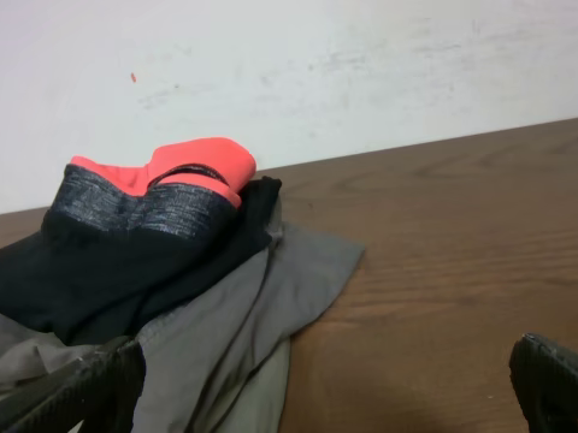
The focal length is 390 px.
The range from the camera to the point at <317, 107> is 57.9 centimetres.
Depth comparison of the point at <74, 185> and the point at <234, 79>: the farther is the point at <234, 79>.
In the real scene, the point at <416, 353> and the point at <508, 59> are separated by 48.3 centimetres, point to point.
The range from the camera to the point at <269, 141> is 60.4 centimetres.
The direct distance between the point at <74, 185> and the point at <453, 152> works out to 48.7 centimetres.
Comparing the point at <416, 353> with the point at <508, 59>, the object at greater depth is the point at <508, 59>.
